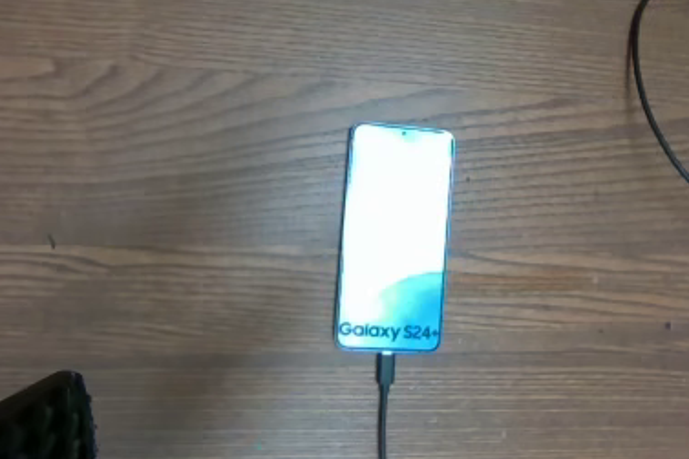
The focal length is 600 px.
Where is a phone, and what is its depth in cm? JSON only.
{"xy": [397, 211], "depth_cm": 41.9}
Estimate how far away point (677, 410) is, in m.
0.461
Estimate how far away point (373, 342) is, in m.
0.410
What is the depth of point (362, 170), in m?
0.417
